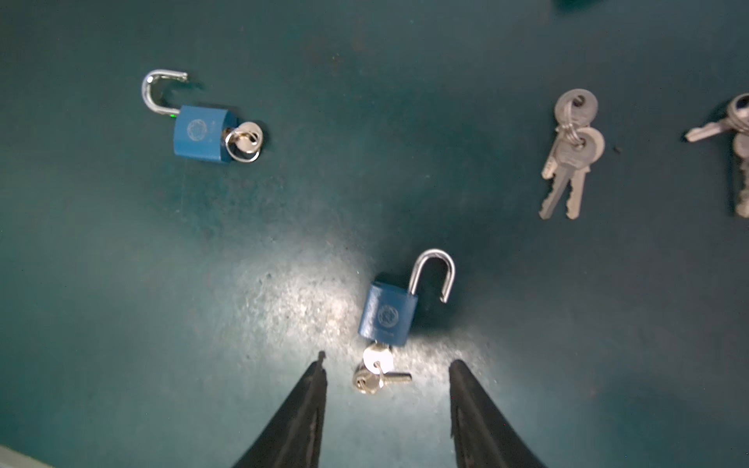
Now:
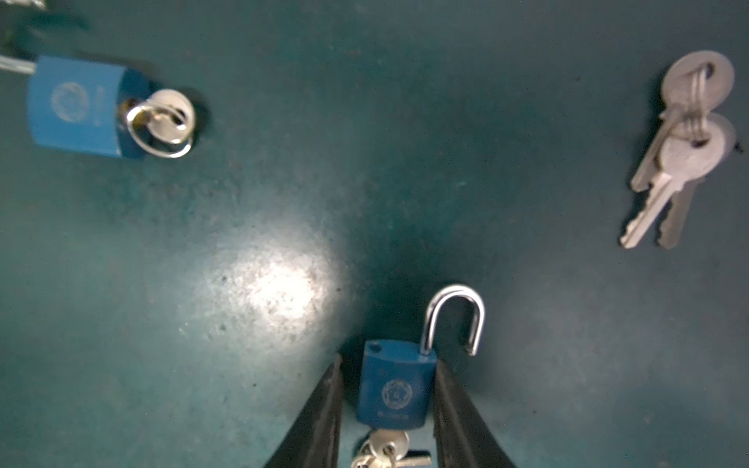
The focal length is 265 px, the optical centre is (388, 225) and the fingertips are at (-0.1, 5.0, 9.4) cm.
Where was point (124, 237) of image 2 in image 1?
[212, 214]
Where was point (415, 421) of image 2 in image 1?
[399, 337]
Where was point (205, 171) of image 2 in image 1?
[265, 171]
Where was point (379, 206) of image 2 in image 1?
[373, 192]
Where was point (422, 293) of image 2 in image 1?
[403, 252]
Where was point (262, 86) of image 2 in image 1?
[302, 119]
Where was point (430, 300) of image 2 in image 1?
[416, 260]
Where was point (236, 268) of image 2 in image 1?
[281, 233]
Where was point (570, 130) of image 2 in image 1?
[497, 140]
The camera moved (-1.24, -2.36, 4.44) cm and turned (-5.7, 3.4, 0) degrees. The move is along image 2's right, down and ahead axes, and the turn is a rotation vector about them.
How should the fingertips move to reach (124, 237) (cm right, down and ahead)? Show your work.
Same point in image 1: (212, 214)
Lens distortion: small
With the camera's turn undone = (212, 214) rotated by (5.7, -3.4, 0) degrees = (187, 186)
Parallax in x = 187 - 124 = 63 px
Pixels from centre = 187 - 388 = -201 px
Depth = (focal length * move right - pixels from centre * move ahead) / parallax = (265 * (-1.24) - (-201) * 4.44) / 63 = (-328.6 - (-892.44)) / 63 = 563.84 / 63 = 8.9 cm
Right of the camera = (x - centre x) * depth / focal length = (124 - 388) * 8.9 / 265 = -8.9 cm
Down from the camera = (y - centre y) * depth / focal length = (237 - 225) * 8.9 / 265 = 0.4 cm
From the fingertips = (right, down, depth) - fingertips = (-8.9, 0.4, 8.9) - (-0.1, 5.0, 9.4) = (-8.8, -4.6, -0.5) cm
Would closing now pinch that exact spot? no
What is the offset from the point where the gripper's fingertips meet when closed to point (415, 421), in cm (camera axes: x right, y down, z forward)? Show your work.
Same point in image 1: (399, 337)
Lens distortion: small
With the camera's turn undone = (399, 337) rotated by (5.7, -3.4, 0) degrees = (383, 307)
Parallax in y = 307 - 421 = -114 px
Pixels from centre = 307 - 225 = 82 px
Depth = (focal length * move down - pixels from centre * move ahead) / parallax = (265 * (-2.36) - 82 * 4.44) / (-114) = (-625.4 - 364.08) / (-114) = -989.48 / (-114) = 8.7 cm
Right of the camera: about 0.9 cm
Down from the camera: about 6.0 cm
From the fingertips = (right, down, depth) - fingertips = (0.9, 6.0, 8.7) - (-0.1, 5.0, 9.4) = (1.0, 1.0, -0.7) cm
Would closing now pinch that exact spot? yes
